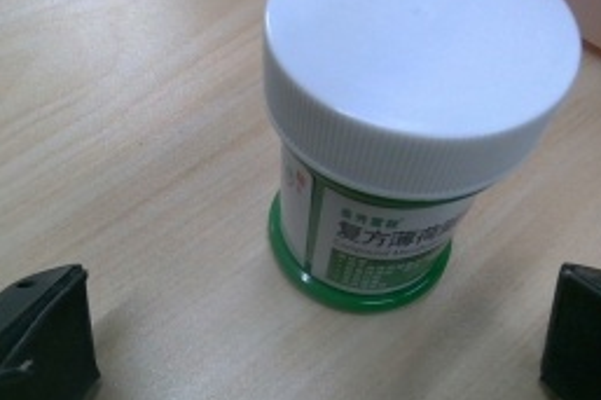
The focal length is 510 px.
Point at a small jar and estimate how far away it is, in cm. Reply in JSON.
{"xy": [422, 61], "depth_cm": 6.1}
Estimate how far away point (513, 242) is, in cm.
11.2
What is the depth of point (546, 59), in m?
0.061
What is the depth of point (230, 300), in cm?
10.6
